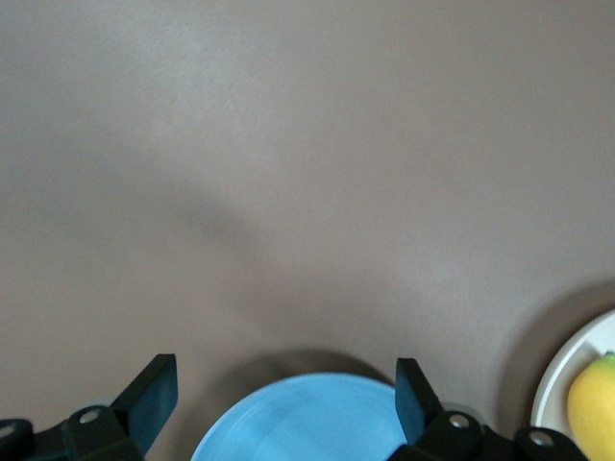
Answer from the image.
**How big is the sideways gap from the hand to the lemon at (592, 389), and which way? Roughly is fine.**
20cm to the right, more or less.

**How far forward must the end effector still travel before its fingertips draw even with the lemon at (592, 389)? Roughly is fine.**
I'd say 9cm.

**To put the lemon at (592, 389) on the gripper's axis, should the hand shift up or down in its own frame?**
Move down.

